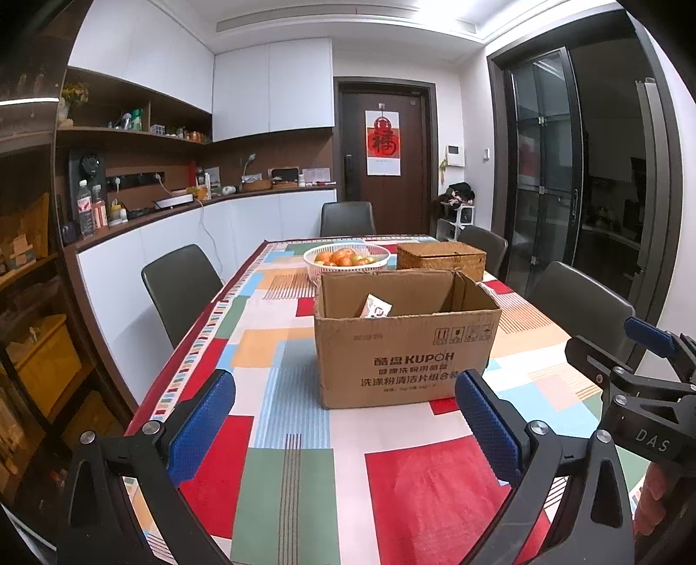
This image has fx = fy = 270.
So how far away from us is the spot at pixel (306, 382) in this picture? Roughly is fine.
40 cm
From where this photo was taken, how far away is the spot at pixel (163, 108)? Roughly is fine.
113 cm
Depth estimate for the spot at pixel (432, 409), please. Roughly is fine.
34 cm
